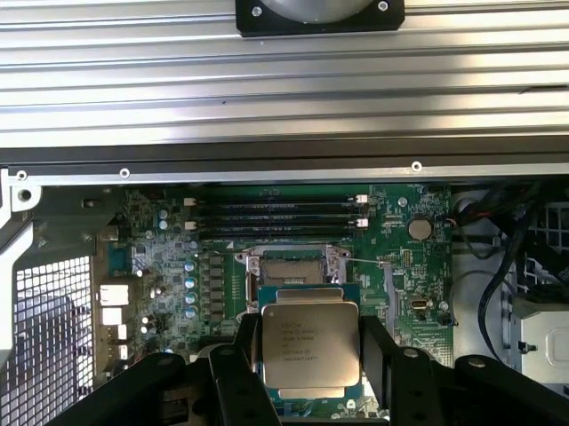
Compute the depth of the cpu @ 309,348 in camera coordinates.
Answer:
5.3 in
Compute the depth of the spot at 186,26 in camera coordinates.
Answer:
13.3 in
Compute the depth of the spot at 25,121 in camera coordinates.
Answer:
13.3 in
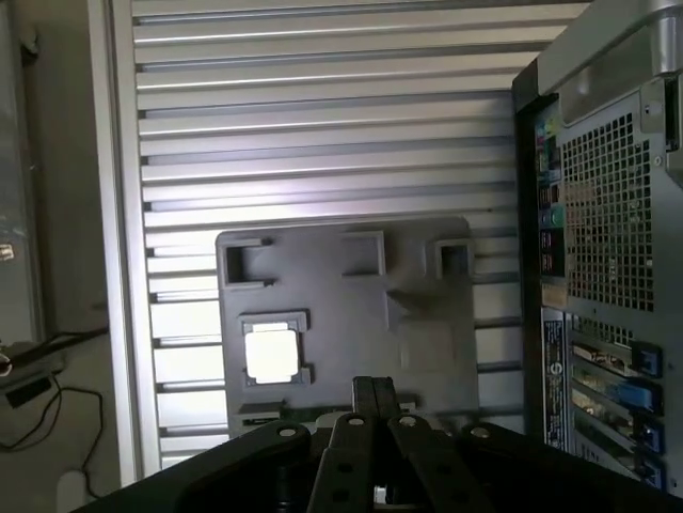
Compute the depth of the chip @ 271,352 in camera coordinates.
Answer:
13.5 in
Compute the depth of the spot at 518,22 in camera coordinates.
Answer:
14.1 in
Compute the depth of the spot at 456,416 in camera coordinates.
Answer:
14.2 in
